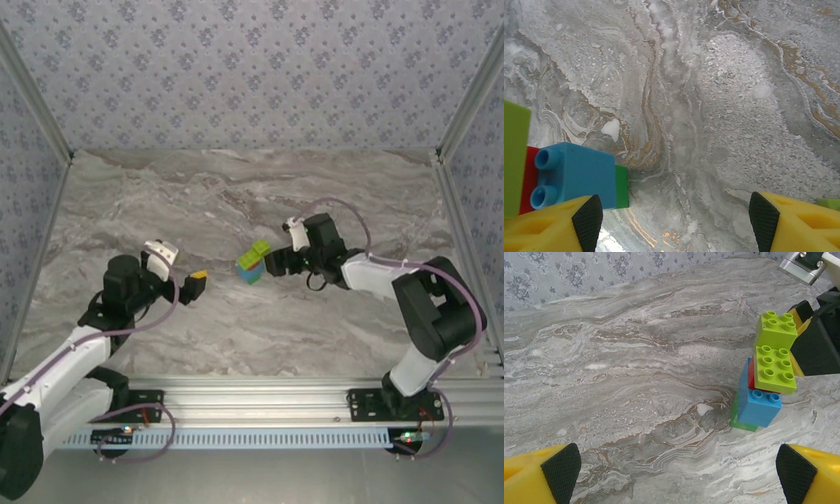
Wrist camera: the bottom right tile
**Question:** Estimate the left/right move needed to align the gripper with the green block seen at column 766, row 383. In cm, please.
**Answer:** 7.6 cm right.

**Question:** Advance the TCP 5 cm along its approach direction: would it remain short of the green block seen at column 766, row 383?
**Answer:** Yes.

